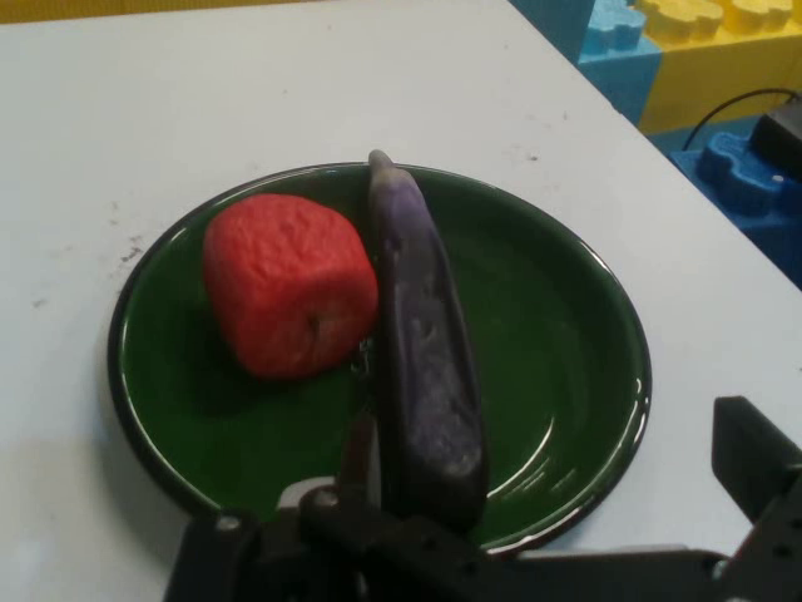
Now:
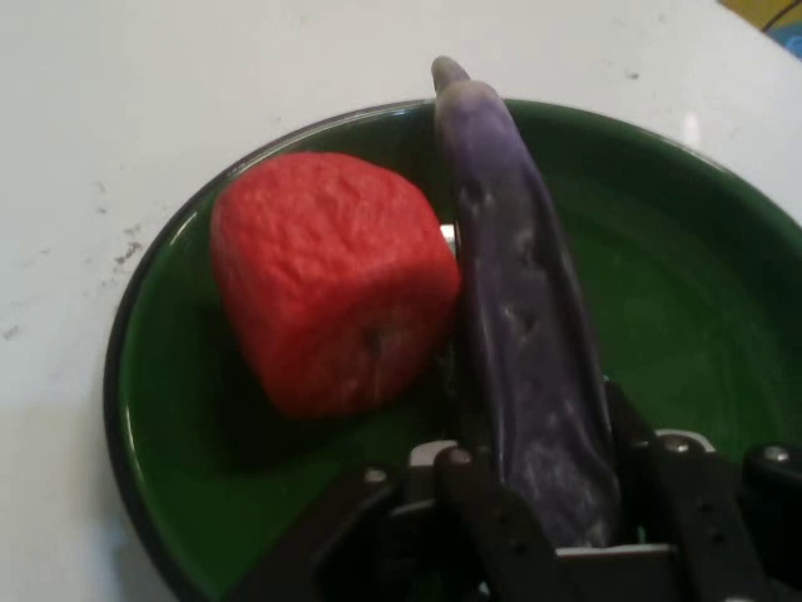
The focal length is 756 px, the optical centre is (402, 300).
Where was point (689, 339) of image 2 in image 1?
[540, 349]
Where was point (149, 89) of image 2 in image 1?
[154, 132]
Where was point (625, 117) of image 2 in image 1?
[522, 189]
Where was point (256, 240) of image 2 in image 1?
[238, 248]
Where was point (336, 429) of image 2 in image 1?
[280, 391]
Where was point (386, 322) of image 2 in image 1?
[322, 313]
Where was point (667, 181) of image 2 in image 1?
[537, 237]
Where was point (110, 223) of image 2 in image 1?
[119, 232]
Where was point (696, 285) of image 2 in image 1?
[549, 313]
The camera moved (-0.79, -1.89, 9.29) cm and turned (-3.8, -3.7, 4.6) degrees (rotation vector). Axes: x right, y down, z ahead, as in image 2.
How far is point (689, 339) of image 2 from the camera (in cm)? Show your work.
Match in image 1: (540, 349)
Lens distortion: small
Corrected for the turn = (540, 349) rotated by (3.8, 3.7, -4.6) degrees = (592, 286)
Parallax in x = 592 - 689 = -97 px
Pixels from centre = 592 - 402 = 190 px
Depth = (focal length * move right - pixels from centre * move ahead) / parallax = (756 * (-0.79) - 190 * 9.29) / (-97) = (-597.24 - 1765.1) / (-97) = -2362.34 / (-97) = 24.4 cm
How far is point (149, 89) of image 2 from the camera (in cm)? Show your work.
Match in image 1: (154, 132)
Lens distortion: small
Corrected for the turn = (154, 132) rotated by (3.8, 3.7, -4.6) degrees = (189, 101)
Parallax in x = 189 - 149 = 40 px
Pixels from centre = 189 - 402 = -213 px
Depth = (focal length * move right - pixels from centre * move ahead) / parallax = (756 * (-0.79) - (-213) * 9.29) / 40 = (-597.24 - (-1978.77)) / 40 = 1381.53 / 40 = 34.5 cm
